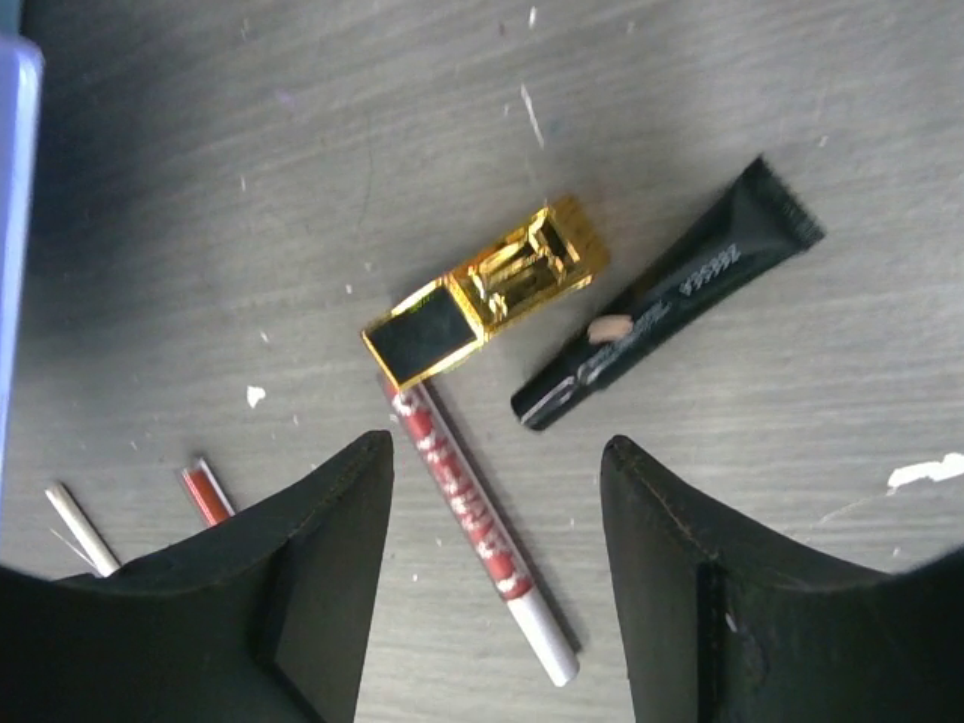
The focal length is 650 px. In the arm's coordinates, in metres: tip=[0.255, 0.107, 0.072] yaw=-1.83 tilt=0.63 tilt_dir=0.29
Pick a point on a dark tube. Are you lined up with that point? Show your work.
Dark tube: at (755, 229)
Spot straight below the gripper: (552, 378)
Error right in the picture ≈ 0.050 m
Error up in the picture ≈ 0.046 m
Picture right, in the arm's axes = (cos(yaw), sin(yaw)) = (cos(-1.83), sin(-1.83)) = (-0.256, -0.967)
Picture up, in the arm's axes = (-sin(yaw), cos(yaw)) = (0.967, -0.256)
Move = error right × picture right + error up × picture up = 0.050 × (-0.256, -0.967) + 0.046 × (0.967, -0.256) = (0.032, -0.060) m
New position = tip + move = (0.255, 0.107) + (0.032, -0.060) = (0.287, 0.047) m
Distance to move = √(0.032² + (-0.060)²) = 0.068 m
Lined up (within 0.02 m)? 0.068 ≥ 0.02, so no
